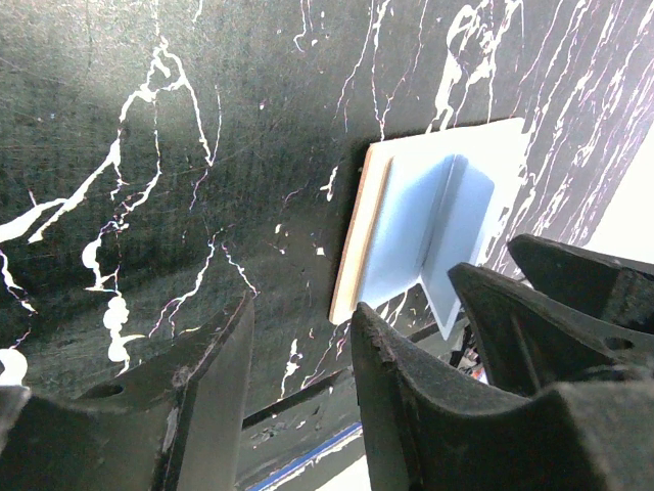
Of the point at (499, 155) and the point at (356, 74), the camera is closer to the point at (356, 74).
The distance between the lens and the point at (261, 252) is 18.5 centimeters.
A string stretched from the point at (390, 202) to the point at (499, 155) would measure 11.6 centimeters.
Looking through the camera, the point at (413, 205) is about 24.2 centimeters away.
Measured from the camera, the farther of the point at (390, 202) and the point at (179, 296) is the point at (390, 202).
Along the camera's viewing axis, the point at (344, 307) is 24.5 centimeters out.
